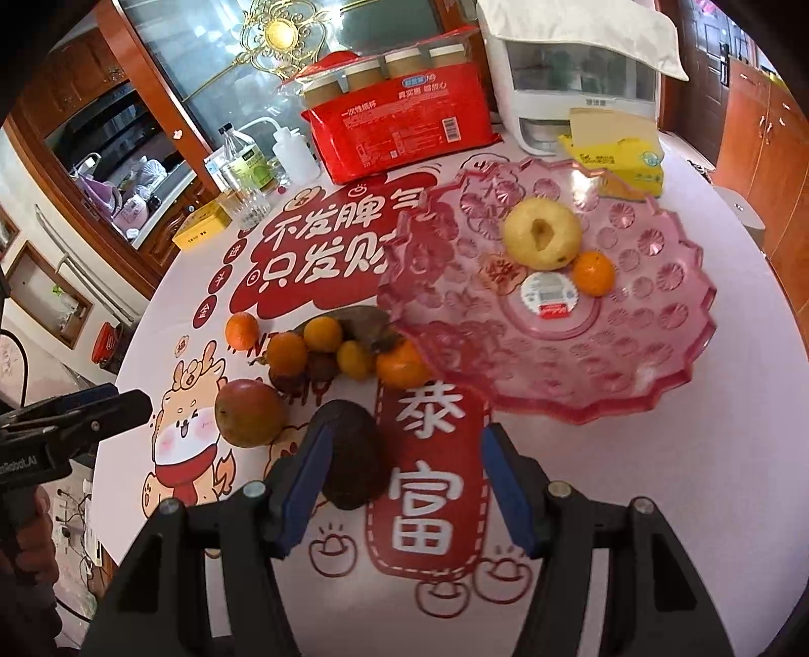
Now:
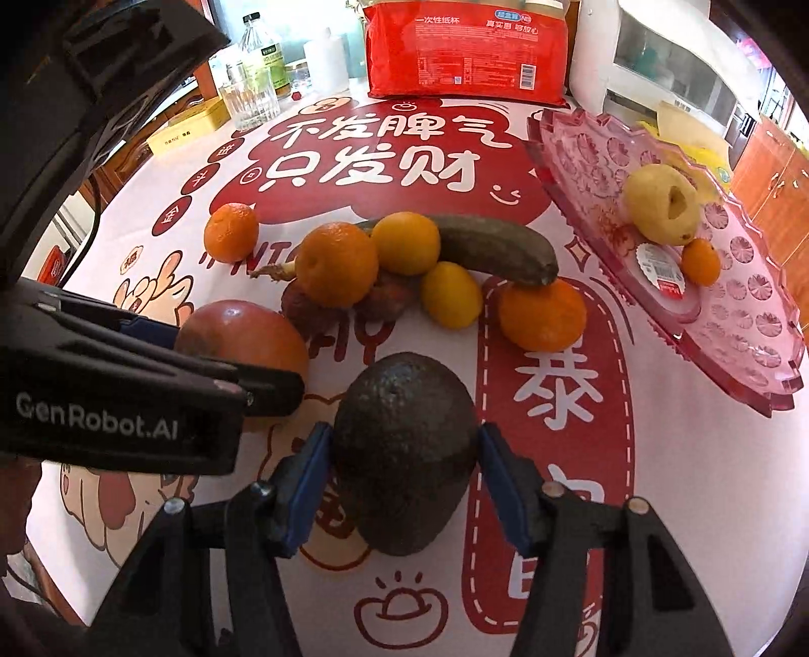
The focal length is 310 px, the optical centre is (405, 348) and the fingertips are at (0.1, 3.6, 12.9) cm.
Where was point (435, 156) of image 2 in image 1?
[370, 243]
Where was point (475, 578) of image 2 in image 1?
[372, 531]
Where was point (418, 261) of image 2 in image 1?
[331, 345]
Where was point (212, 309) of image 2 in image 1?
[232, 386]
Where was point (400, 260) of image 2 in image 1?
[318, 347]
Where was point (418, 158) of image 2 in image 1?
[358, 247]
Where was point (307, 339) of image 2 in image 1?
[287, 395]
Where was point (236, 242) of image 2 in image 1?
[244, 339]
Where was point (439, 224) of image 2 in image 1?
[340, 318]
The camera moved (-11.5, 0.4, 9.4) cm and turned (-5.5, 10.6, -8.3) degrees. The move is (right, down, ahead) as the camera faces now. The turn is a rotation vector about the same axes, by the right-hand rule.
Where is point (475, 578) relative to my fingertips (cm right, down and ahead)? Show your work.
In image 1: (372, 531)
Lens distortion: too large to triangulate
Estimated depth ~ 11.4 cm
Right of the camera ~ 3.3 cm
Down from the camera ~ 10.9 cm
Offset = (right, down, depth) - fingertips = (3.3, 10.9, 11.4) - (0.1, 3.6, 12.9) = (3.2, 7.3, -1.5) cm
Between the fingers? no
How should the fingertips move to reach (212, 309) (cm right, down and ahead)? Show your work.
In image 1: (232, 386)
Lens distortion: too large to triangulate
Estimated depth ~ 12.0 cm
Right of the camera ~ -8.8 cm
Down from the camera ~ -1.8 cm
Offset = (right, down, depth) - fingertips = (-8.8, -1.8, 12.0) - (0.1, 3.6, 12.9) = (-8.9, -5.4, -0.9) cm
Between the fingers? no
